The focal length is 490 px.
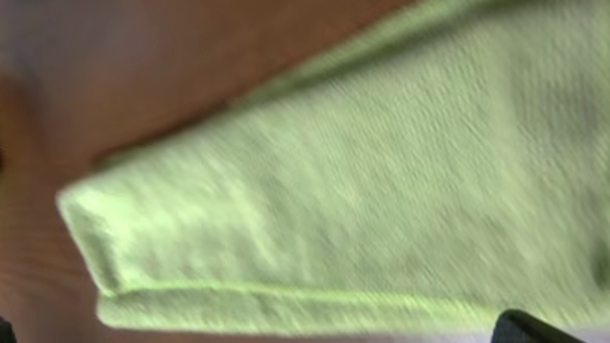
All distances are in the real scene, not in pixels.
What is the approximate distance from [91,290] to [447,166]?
0.980 ft

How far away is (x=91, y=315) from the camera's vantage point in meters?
0.362

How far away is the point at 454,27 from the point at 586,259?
80 millimetres

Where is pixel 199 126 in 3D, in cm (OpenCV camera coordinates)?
(-5.6, -2.4, 25.3)

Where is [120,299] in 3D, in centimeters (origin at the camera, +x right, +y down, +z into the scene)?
(-11.9, 8.3, 30.3)

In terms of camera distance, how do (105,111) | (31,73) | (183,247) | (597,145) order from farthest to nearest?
(31,73) > (105,111) > (183,247) > (597,145)

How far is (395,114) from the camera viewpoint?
16.5 cm

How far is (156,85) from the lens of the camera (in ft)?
0.879

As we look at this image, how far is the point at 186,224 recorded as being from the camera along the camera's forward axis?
0.820 ft

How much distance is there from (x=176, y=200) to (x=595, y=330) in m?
0.182

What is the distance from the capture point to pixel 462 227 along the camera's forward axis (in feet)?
0.530

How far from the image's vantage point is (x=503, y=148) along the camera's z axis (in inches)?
5.80

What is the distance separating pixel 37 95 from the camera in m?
0.356

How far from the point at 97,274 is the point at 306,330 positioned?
0.162 m

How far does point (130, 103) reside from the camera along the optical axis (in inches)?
11.25

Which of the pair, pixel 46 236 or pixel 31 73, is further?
pixel 46 236

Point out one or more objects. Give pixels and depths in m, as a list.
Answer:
- cloth [401, 191]: 0.173 m

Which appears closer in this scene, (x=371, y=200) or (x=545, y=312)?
(x=545, y=312)
